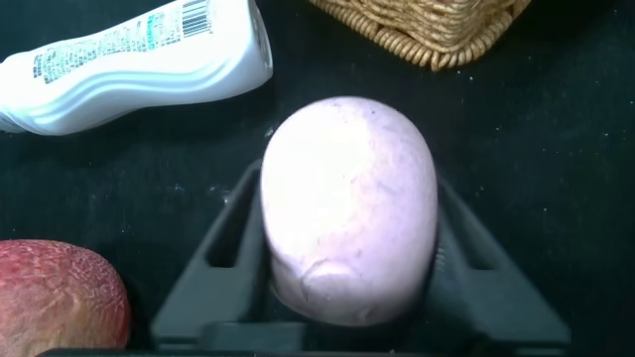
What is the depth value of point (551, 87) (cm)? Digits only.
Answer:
13.0
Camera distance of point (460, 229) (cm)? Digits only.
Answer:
8.8
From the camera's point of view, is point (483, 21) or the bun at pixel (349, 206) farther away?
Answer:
point (483, 21)
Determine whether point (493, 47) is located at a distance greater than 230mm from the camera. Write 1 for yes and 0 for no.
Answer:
0
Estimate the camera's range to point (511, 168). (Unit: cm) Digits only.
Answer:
12.5
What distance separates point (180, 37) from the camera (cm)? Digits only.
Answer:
12.9
